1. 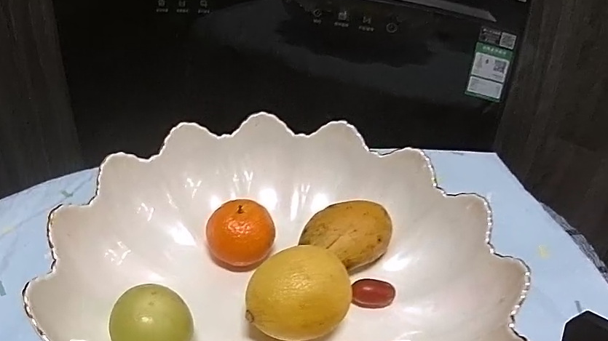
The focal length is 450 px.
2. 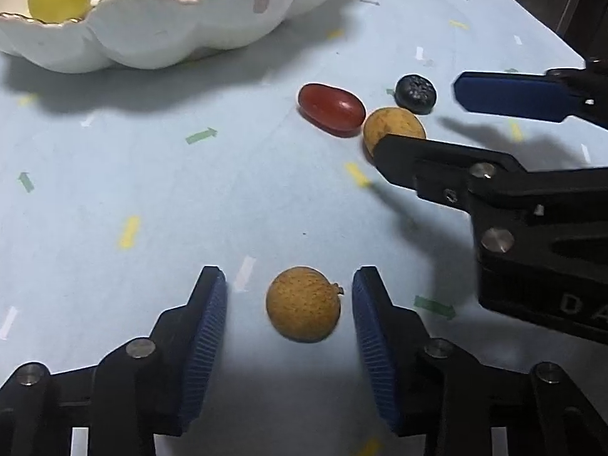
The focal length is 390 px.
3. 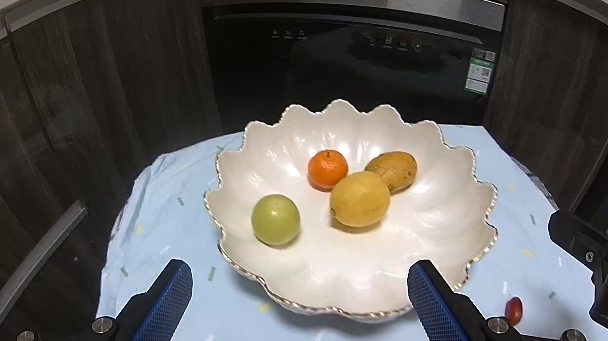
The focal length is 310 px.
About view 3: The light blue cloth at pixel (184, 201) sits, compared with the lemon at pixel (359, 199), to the left in the photo.
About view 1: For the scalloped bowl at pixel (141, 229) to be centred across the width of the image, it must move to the right.
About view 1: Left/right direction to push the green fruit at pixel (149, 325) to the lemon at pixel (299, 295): right.
